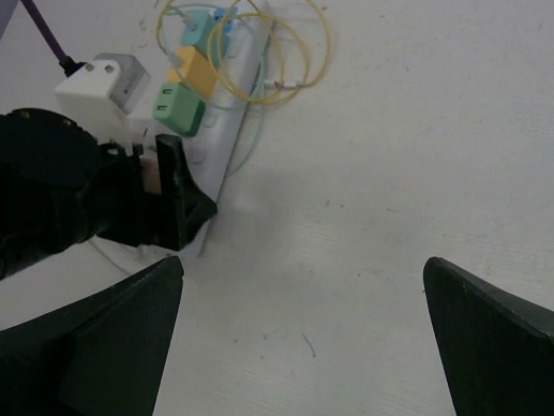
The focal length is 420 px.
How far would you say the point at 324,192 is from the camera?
41.5 cm

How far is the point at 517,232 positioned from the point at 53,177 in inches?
13.26

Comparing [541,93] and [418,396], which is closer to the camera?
[418,396]

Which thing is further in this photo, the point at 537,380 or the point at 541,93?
the point at 541,93

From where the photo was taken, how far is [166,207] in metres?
0.36

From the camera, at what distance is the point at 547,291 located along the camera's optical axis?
31.3 centimetres

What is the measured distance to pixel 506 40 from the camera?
1.258 feet

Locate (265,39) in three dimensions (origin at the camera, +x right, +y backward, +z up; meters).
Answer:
(-0.013, -0.496, 0.197)

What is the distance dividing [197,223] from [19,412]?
339 mm

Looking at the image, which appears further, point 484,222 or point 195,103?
point 195,103

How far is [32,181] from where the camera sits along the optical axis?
0.23 metres

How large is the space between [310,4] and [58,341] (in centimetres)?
49.2

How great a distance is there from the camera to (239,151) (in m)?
0.47

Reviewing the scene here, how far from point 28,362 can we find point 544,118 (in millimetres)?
405

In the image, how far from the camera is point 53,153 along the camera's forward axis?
245mm

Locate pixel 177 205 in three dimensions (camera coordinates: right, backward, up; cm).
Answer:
(-8.2, -35.4, 0.2)

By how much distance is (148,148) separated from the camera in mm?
355

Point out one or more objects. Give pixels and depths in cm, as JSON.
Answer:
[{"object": "orange plug", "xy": [194, 69], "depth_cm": 42.4}, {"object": "teal plug", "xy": [201, 28], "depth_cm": 44.6}]
